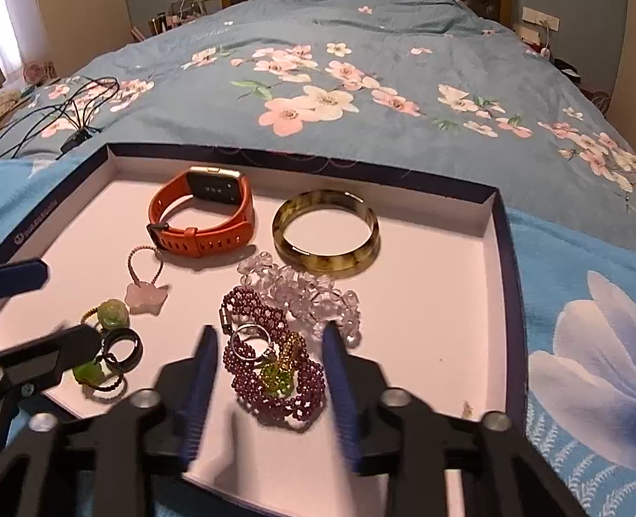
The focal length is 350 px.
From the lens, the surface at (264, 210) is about 0.219 m away.
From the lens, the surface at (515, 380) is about 0.119 m away.
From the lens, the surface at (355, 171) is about 0.208 m away.
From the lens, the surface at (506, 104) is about 0.613 m away.
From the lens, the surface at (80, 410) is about 0.126 m away.
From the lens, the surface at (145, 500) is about 0.046 m away.
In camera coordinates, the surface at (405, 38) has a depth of 0.922 m.
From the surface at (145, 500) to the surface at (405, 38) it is 1.188 m.
